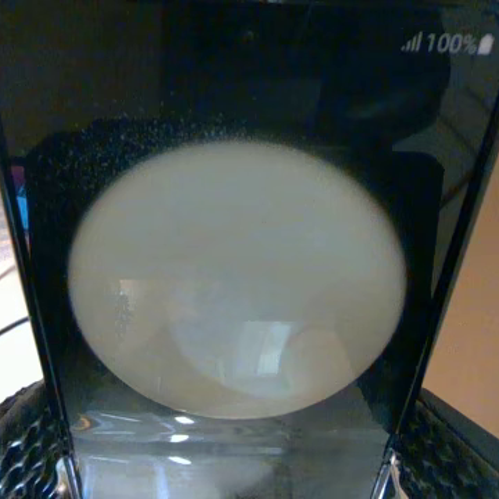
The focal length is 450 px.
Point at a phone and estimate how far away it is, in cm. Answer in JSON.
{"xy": [244, 144], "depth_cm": 6.7}
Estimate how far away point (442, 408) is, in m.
0.083
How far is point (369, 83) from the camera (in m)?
0.062
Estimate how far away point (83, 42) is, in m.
0.061
